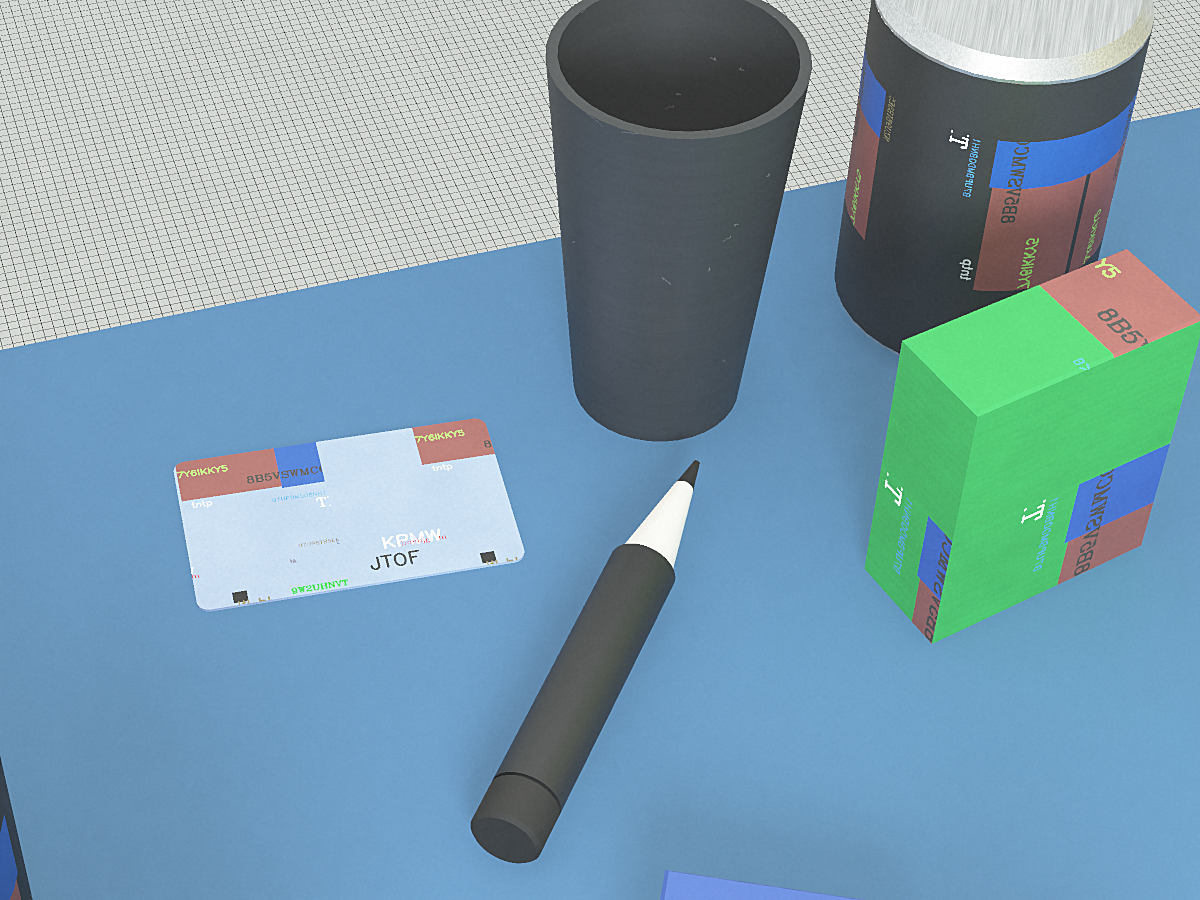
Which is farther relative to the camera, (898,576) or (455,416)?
(455,416)

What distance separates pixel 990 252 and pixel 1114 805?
15.6cm

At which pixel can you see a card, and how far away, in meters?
(344,514), 0.654 meters

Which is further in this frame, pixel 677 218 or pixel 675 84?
pixel 675 84

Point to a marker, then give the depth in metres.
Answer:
(583, 685), 0.595 metres

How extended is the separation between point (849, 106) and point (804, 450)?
56.86 inches

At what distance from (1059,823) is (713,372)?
0.154m

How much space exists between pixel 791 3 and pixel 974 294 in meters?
1.553

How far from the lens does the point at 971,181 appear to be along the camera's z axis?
64.9 centimetres

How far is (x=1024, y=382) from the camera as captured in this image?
0.579 metres

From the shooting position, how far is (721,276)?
0.633m

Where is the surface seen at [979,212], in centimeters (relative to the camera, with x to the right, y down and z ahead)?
(10.1, -6.3, 65.6)

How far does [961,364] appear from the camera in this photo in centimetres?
58.3

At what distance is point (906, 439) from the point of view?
604 mm

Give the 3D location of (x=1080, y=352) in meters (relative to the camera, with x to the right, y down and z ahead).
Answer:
(0.115, -0.023, 0.587)

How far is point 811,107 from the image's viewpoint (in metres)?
2.082

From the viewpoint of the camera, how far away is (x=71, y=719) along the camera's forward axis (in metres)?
0.604

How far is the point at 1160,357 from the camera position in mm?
599

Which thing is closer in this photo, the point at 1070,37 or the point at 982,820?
the point at 982,820
